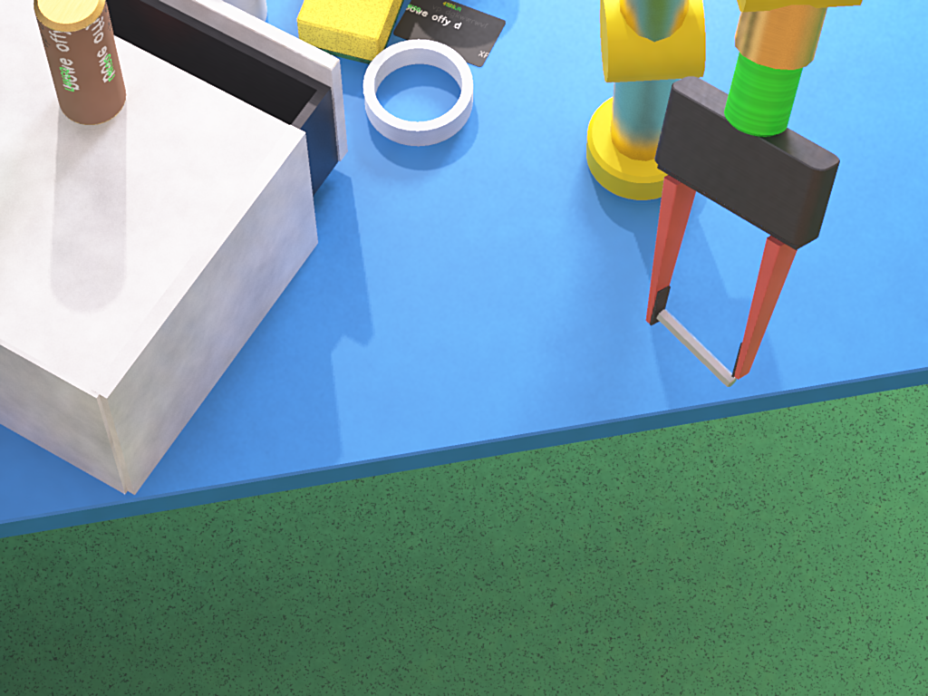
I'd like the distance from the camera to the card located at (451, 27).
2.24 m
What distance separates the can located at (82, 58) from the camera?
1.92 m
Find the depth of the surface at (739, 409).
2.08 m
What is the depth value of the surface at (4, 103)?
2.01 m
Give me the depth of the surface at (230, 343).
2.07 m
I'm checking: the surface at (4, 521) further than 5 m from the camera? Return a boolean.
false
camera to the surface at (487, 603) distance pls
3.01 m
